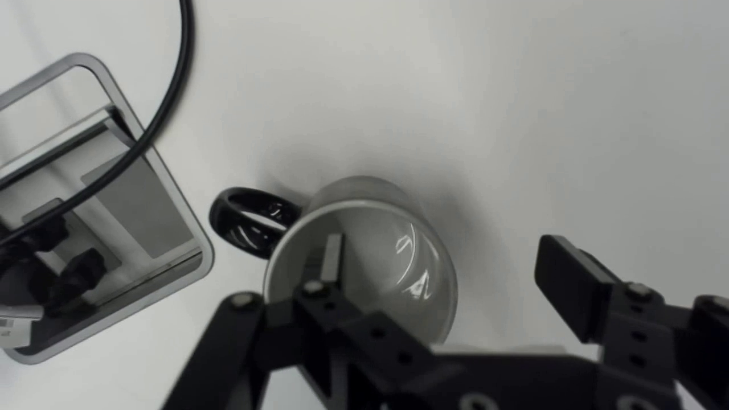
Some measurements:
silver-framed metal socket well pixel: (177, 197)
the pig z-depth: pig not visible
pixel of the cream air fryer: not in this picture
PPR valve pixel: PPR valve not visible
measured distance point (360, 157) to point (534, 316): 0.158m
